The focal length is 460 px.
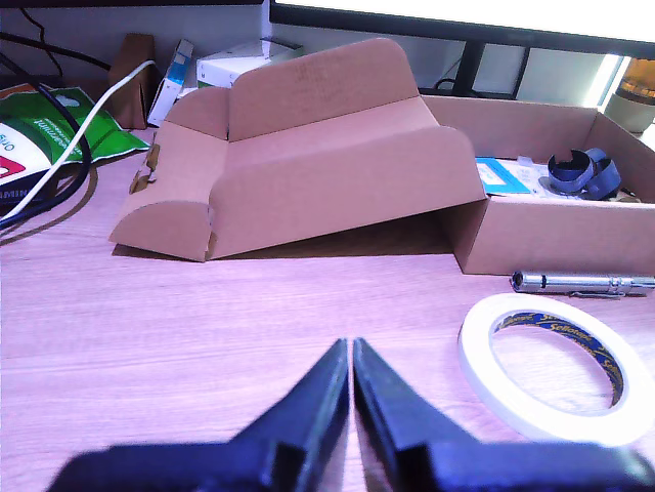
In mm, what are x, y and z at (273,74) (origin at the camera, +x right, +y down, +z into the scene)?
(-64, -177, 455)

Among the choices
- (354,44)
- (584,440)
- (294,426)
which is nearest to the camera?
(294,426)

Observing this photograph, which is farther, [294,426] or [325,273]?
[325,273]

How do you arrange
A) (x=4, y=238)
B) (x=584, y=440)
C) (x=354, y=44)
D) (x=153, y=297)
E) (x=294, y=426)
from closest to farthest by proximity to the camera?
(x=294, y=426), (x=584, y=440), (x=153, y=297), (x=4, y=238), (x=354, y=44)

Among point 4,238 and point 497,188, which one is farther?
point 497,188

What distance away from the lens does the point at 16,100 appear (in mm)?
445

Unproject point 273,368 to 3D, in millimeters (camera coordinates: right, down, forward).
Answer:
(-38, 66, 269)

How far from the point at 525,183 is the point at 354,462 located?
0.359 meters

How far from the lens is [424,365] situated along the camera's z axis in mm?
282

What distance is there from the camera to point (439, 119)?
49.4cm

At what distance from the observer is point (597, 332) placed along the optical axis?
302 mm

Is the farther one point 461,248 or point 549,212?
point 461,248

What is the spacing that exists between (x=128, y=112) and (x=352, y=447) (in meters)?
0.420

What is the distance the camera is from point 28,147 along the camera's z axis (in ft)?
1.271

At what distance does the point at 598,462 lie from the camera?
0.054 meters

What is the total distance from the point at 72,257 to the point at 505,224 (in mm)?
305

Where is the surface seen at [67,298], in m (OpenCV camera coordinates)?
(-0.173, 0.028, 0.297)

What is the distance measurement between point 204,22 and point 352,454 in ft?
1.754

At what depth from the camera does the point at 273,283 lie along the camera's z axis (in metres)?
0.327

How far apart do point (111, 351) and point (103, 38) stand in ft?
1.496

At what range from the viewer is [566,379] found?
0.929ft

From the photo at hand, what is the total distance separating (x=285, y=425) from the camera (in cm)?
8.5

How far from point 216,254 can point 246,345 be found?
8.7 cm
